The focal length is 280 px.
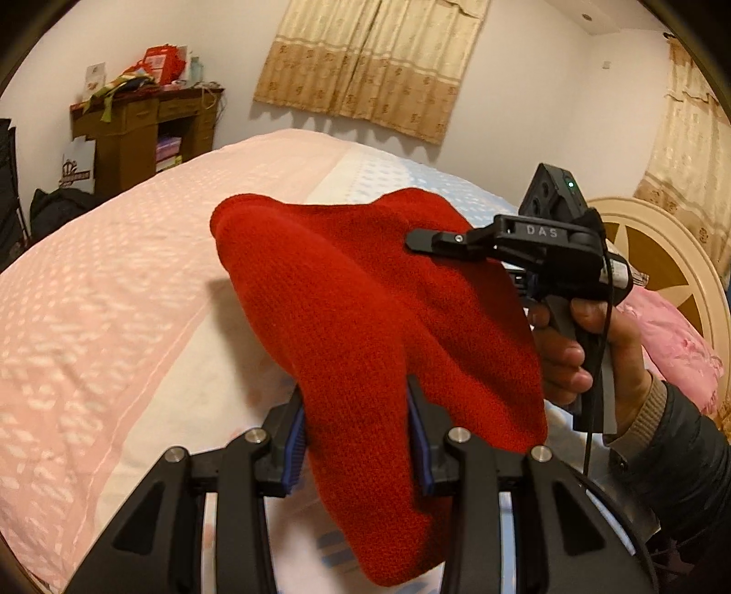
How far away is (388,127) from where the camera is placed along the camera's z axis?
68.98 inches

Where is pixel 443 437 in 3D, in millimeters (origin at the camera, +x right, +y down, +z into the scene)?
(27, 39, 77)

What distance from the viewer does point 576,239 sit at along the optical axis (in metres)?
0.125

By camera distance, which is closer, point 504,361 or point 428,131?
point 504,361

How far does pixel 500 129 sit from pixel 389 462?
2.470 metres

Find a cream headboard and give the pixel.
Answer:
[658,256]

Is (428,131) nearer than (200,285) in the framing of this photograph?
No

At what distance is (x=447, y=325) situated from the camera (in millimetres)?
142

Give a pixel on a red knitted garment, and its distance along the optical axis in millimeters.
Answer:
(357, 311), 111 millimeters

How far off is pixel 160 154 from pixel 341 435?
79.07 inches

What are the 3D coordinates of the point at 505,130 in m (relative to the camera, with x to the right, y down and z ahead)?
(1.189, -1.458, 1.669)

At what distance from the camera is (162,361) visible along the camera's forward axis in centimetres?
15.8

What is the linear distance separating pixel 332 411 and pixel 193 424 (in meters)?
0.106

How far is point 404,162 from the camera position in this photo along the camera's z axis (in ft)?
3.498

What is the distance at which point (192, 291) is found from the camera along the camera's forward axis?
220mm

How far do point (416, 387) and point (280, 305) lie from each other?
6.6 centimetres

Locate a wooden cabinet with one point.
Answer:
(137,133)

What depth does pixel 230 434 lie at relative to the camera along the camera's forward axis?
142 mm

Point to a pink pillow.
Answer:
(676, 338)

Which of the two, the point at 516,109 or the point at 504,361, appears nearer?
the point at 504,361

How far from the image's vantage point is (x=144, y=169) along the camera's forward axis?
1.111m

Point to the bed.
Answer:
[92, 297]
